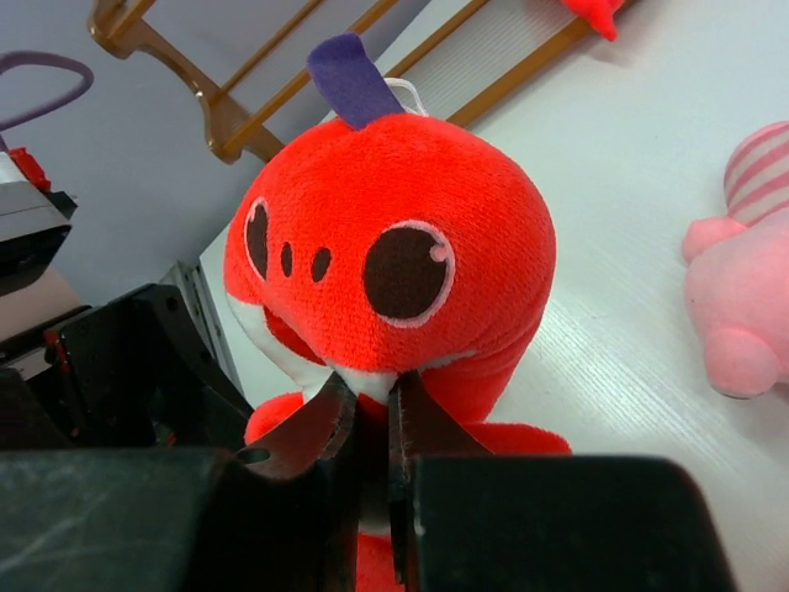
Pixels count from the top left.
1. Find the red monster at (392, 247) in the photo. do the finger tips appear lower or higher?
lower
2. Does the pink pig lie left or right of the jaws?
right
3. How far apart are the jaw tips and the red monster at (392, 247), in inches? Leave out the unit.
2.0
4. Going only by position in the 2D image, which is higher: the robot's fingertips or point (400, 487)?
the robot's fingertips
